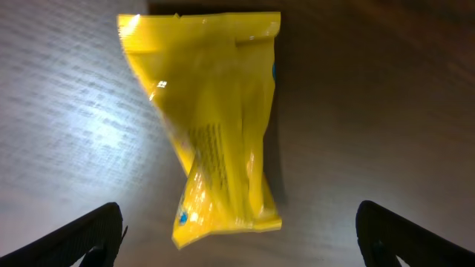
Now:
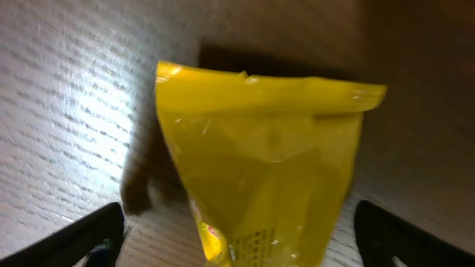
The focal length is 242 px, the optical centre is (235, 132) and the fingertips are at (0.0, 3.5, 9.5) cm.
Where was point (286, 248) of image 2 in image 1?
[231, 136]
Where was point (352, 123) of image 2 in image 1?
[269, 47]
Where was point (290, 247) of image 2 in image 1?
[235, 137]
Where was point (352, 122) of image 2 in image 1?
[269, 46]
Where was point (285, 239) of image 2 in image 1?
[229, 129]
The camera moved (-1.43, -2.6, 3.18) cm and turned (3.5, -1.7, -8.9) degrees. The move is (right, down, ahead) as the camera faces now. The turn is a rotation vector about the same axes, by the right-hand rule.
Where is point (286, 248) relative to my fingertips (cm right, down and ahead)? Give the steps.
In image 1: (231, 136)
Lens distortion: small
Corrected for the turn = (231, 136) rotated by (-3.5, 1.7, 8.9) degrees = (236, 151)
Shift in y = 151 - 248 = -97 px
Pixels from centre = 151 - 132 = 19 px
Depth = (focal length · move down - pixels from centre · move ahead) / shift = (242 · (-2.6) - 19 · 3.18) / (-97) = (-629.2 - 60.42) / (-97) = -689.62 / (-97) = 7.1 cm
Right of the camera = (x - centre x) · depth / focal length = (286 - 235) · 7.1 / 242 = 1.5 cm
Down from the camera = (y - centre y) · depth / focal length = (248 - 132) · 7.1 / 242 = 3.4 cm
Offset = (right, down, depth) - fingertips = (1.5, 3.4, 7.1) - (0.0, 3.5, 9.5) = (1.5, -0.1, -2.4) cm
Between the fingers? maybe
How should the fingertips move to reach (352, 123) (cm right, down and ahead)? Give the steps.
In image 1: (269, 47)
Lens distortion: small
Corrected for the turn = (269, 47) rotated by (-3.5, 1.7, 8.9) degrees = (287, 70)
Shift in x = 287 - 352 = -65 px
Pixels from centre = 287 - 235 = 52 px
Depth = (focal length · move right - pixels from centre · move ahead) / shift = (242 · (-1.43) - 52 · 3.18) / (-65) = (-346.06 - 165.36) / (-65) = -511.42 / (-65) = 7.9 cm
Right of the camera = (x - centre x) · depth / focal length = (352 - 235) · 7.9 / 242 = 3.8 cm
Down from the camera = (y - centre y) · depth / focal length = (123 - 132) · 7.9 / 242 = -0.3 cm
Offset = (right, down, depth) - fingertips = (3.8, -0.3, 7.9) - (0.0, 3.5, 9.5) = (3.8, -3.8, -1.6) cm
Between the fingers? no
